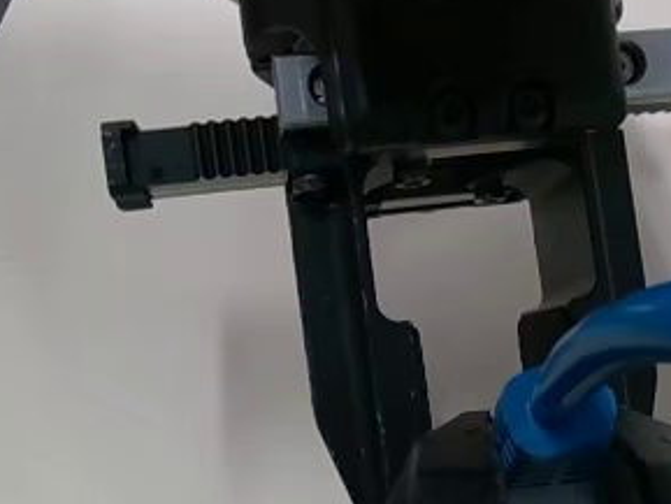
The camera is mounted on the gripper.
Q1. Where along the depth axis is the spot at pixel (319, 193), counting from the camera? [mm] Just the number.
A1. 128

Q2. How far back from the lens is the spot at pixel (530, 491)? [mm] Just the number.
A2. 84

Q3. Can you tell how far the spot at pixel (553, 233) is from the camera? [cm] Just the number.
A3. 14.2

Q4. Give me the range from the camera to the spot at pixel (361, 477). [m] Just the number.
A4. 0.121

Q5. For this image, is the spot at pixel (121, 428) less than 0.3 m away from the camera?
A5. Yes.

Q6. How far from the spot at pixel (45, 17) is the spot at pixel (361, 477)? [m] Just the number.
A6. 0.206

